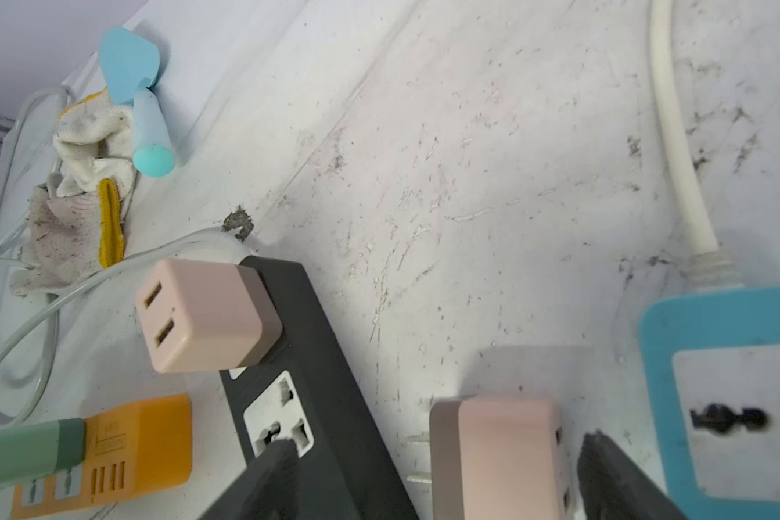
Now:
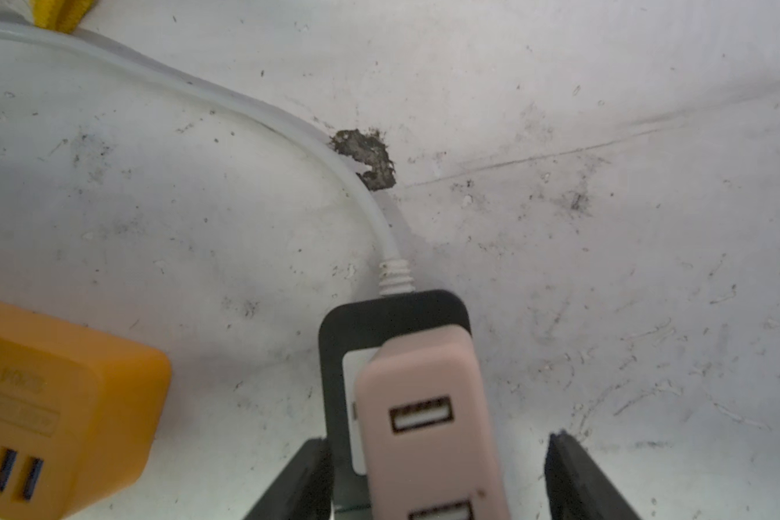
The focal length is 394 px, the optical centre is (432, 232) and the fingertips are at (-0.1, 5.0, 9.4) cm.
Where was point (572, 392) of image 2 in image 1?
[370, 273]
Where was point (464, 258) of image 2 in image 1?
[294, 239]
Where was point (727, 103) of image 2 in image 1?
[393, 39]
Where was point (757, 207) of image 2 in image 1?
[431, 81]
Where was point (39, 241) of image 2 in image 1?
[129, 370]
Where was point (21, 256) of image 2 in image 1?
[126, 384]
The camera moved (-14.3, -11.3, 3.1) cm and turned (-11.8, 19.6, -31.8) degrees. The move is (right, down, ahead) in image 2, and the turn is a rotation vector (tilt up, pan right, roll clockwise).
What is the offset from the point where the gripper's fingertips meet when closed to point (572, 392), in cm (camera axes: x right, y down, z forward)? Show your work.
In image 1: (370, 273)
Lens distortion: small
Corrected for the turn = (370, 273) rotated by (11.8, -19.6, 31.8) degrees = (233, 110)
Parallax in x = 233 - 572 = -339 px
Pixels from centre = 233 - 432 = -199 px
Depth = (focal length · move right - pixels from centre · move ahead) / parallax = (394 · (-14.3) - (-199) · 3.1) / (-339) = (-5634.2 - (-616.9)) / (-339) = -5017.3 / (-339) = 14.8 cm
Right of the camera ≈ 5.3 cm
Down from the camera ≈ 5.6 cm
Offset = (right, down, depth) - fingertips = (5.3, 5.6, 14.8) - (-0.1, 5.0, 9.4) = (5.4, 0.6, 5.4) cm
Between the fingers? no
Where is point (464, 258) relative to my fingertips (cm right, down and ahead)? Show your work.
In image 1: (294, 239)
Lens distortion: small
Corrected for the turn = (294, 239) rotated by (11.8, -19.6, 31.8) degrees = (160, 17)
Parallax in x = 160 - 464 = -304 px
Pixels from centre = 160 - 432 = -272 px
Depth = (focal length · move right - pixels from centre · move ahead) / parallax = (394 · (-14.3) - (-272) · 3.1) / (-304) = (-5634.2 - (-843.2)) / (-304) = -4791 / (-304) = 15.8 cm
Right of the camera = (x - centre x) · depth / focal length = (464 - 432) · 15.8 / 394 = 1.3 cm
Down from the camera = (y - centre y) · depth / focal length = (258 - 232) · 15.8 / 394 = 1.0 cm
Offset = (right, down, depth) - fingertips = (1.3, 1.0, 15.8) - (-0.1, 5.0, 9.4) = (1.4, -4.0, 6.4) cm
Between the fingers? no
